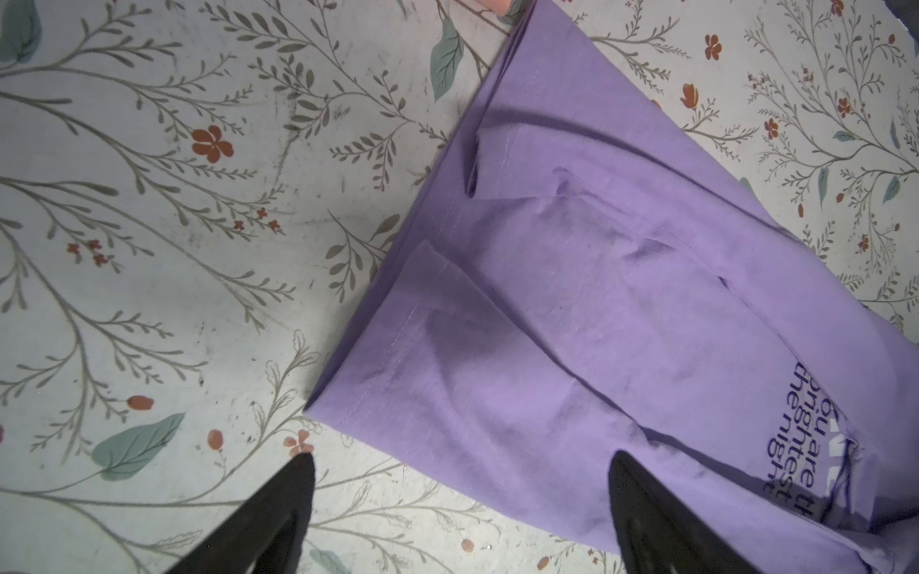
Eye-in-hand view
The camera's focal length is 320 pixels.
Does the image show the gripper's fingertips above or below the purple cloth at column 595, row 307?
Below
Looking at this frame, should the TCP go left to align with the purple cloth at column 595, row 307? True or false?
False
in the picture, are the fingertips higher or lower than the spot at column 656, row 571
Higher
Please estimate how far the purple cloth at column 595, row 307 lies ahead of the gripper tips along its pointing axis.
103 millimetres
